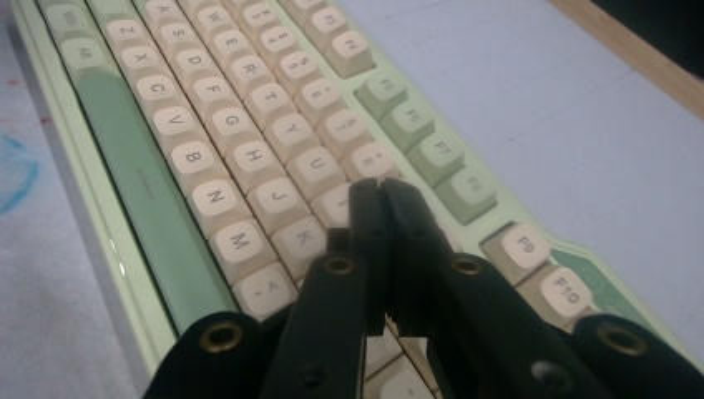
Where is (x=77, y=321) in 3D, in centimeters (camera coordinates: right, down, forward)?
(-9.4, 4.2, 12.3)

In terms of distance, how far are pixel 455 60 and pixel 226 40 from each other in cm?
14.6

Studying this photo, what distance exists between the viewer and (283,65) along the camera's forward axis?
155 mm

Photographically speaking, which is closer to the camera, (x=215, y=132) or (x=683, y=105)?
(x=215, y=132)

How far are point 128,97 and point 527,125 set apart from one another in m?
0.21

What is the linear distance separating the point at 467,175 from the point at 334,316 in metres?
0.09

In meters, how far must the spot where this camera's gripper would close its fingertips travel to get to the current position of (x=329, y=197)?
0.03

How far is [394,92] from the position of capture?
152 mm

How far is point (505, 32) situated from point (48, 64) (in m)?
0.27

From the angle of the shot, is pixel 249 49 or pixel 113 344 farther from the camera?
pixel 249 49

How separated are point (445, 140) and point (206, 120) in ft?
0.31

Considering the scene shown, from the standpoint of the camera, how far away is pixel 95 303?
0.13m

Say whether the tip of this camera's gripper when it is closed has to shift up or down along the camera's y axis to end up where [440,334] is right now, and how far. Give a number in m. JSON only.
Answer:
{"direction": "down", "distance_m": 0.020}

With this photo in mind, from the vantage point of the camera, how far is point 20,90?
16.4 cm

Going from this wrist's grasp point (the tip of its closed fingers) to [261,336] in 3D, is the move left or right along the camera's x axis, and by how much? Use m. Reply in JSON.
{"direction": "left", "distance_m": 0.024}

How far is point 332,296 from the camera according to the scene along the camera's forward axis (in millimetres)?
65

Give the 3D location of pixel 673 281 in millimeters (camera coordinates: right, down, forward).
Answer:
(160, 41, 178)

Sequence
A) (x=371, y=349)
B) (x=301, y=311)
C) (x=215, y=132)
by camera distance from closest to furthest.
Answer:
1. (x=301, y=311)
2. (x=371, y=349)
3. (x=215, y=132)

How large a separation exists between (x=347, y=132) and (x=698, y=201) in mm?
217

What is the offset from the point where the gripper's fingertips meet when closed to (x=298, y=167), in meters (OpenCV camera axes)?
(-0.029, -0.018, 0.022)

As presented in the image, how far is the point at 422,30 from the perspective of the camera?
24.5 cm

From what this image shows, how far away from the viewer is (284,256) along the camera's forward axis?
119 millimetres

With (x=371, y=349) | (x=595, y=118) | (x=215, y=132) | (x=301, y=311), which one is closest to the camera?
(x=301, y=311)

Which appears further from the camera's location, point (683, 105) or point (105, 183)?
point (683, 105)

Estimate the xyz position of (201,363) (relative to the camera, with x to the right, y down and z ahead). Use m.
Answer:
(-0.023, 0.025, 0.054)

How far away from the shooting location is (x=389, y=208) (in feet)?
0.30

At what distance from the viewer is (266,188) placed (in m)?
0.13
